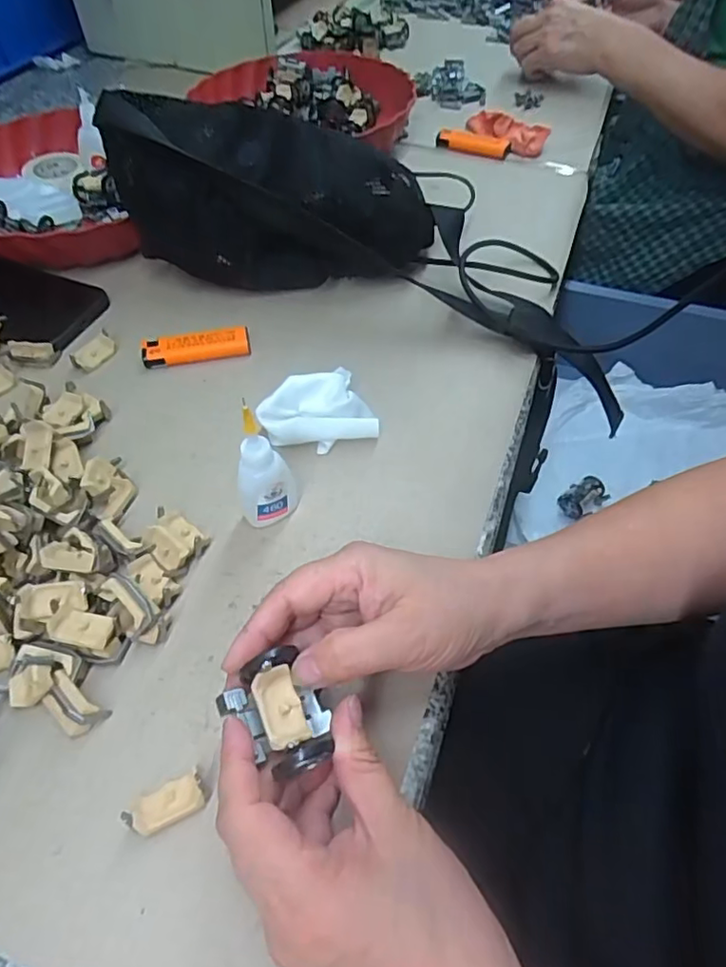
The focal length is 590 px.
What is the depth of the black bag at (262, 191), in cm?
48.0
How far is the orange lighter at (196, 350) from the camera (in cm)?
45.4
